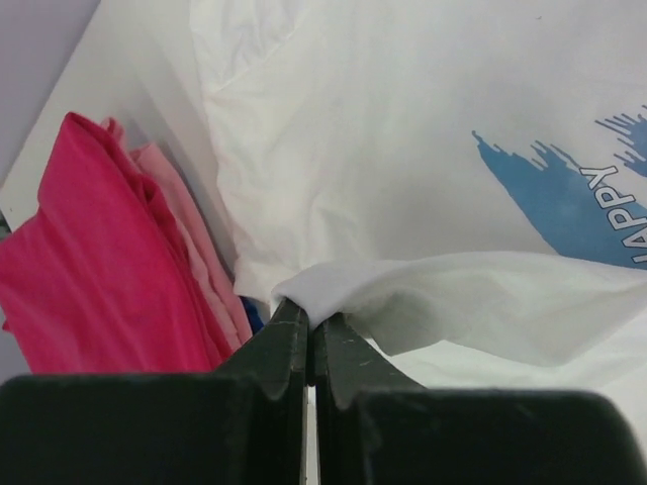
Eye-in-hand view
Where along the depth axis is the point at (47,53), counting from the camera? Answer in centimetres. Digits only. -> 35.1
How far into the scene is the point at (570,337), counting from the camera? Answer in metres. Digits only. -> 0.196
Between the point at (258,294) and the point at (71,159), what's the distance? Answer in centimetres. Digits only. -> 14.7
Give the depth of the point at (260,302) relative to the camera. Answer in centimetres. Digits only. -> 30.4
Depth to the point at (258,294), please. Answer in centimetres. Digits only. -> 30.2
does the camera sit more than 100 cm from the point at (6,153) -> no
